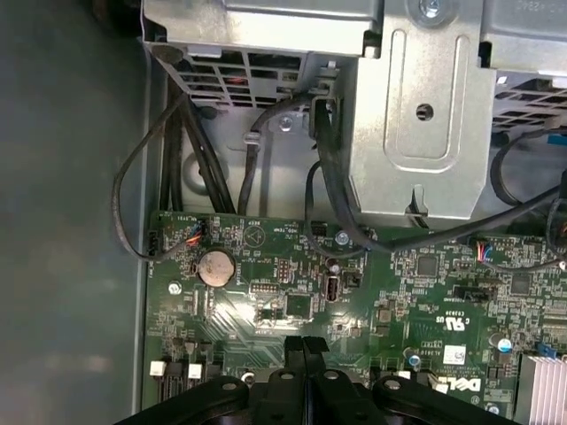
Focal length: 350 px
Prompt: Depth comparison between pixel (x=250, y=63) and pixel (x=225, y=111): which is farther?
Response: Pixel (x=225, y=111).

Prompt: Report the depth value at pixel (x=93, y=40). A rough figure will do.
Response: 5 inches.

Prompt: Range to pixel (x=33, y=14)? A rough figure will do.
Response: 4 inches.

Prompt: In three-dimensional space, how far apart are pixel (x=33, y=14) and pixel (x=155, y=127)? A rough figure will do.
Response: 3 inches.

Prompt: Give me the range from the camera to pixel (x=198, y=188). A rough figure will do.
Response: 9 inches.

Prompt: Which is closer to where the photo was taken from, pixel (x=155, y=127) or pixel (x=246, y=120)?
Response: Pixel (x=155, y=127).

